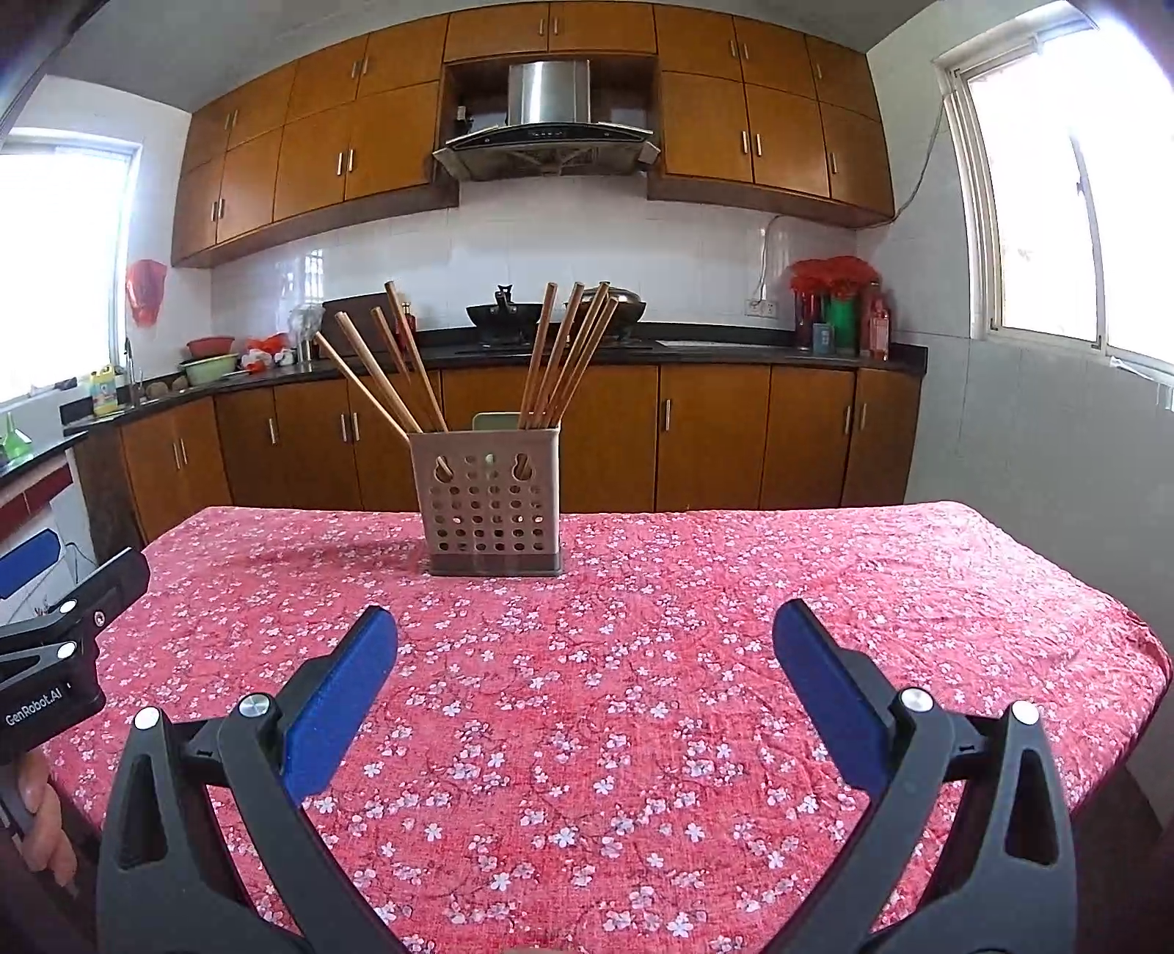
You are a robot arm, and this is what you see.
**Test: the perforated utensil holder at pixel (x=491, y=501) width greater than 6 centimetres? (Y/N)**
Y.

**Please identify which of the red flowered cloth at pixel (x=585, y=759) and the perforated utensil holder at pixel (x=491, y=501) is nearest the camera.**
Going with the red flowered cloth.

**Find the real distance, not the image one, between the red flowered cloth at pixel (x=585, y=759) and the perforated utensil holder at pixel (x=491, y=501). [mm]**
Roughly 244 millimetres.

